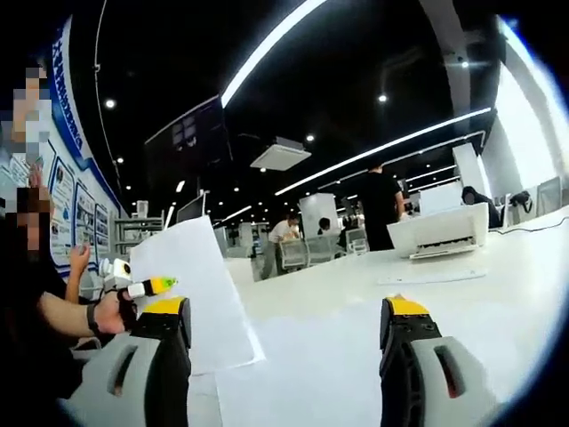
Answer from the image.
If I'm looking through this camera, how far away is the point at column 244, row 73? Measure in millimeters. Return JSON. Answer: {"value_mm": 1439}
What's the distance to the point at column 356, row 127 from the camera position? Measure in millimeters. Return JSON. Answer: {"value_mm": 3078}
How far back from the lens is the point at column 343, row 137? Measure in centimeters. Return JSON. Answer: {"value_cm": 339.2}
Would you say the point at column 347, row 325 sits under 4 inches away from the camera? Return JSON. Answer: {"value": false}
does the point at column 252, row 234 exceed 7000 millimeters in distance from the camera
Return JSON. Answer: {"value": false}
